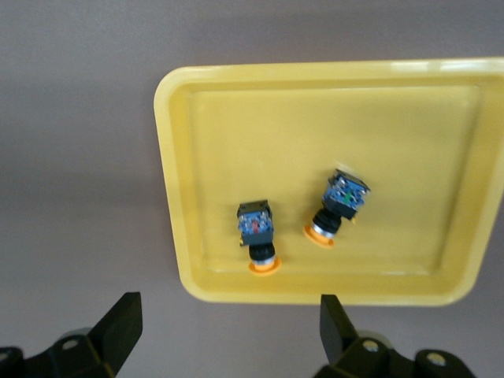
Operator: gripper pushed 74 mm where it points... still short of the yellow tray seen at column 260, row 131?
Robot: yes
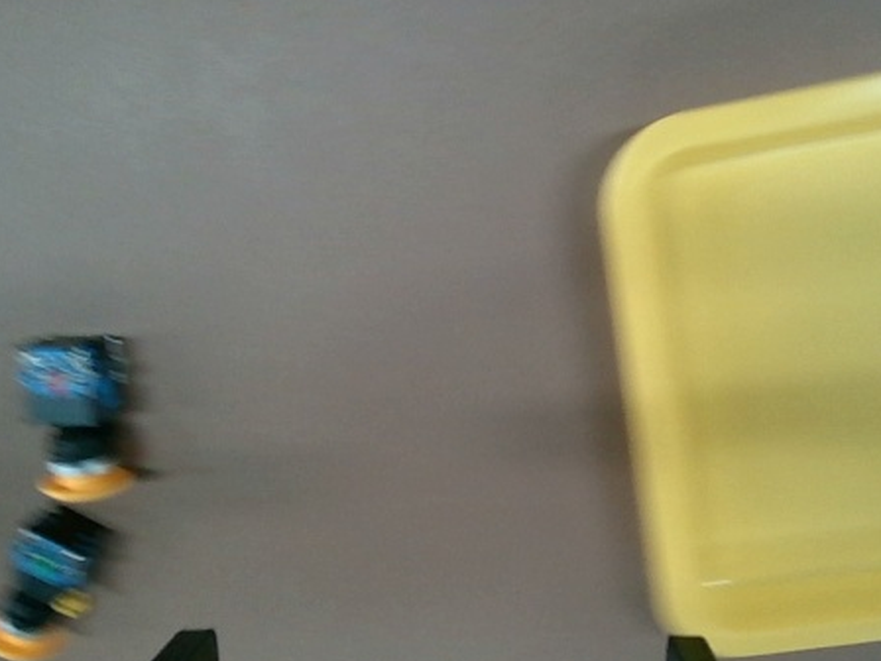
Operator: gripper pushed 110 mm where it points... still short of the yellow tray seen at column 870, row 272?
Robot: yes
